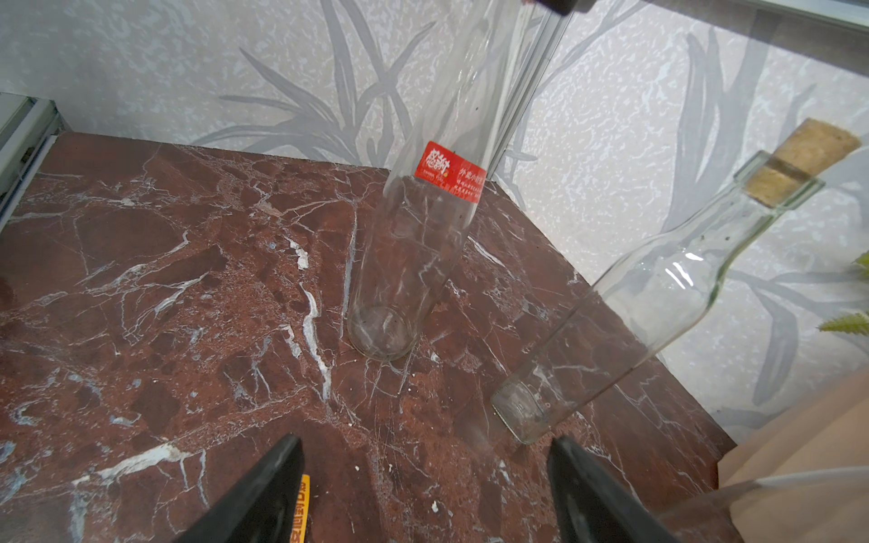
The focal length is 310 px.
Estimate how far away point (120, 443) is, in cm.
19.5
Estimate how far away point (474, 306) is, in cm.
39.9
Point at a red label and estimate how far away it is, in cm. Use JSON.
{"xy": [441, 168], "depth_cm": 18.1}
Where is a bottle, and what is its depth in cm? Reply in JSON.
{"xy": [656, 291], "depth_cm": 18.6}
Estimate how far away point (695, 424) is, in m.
0.390
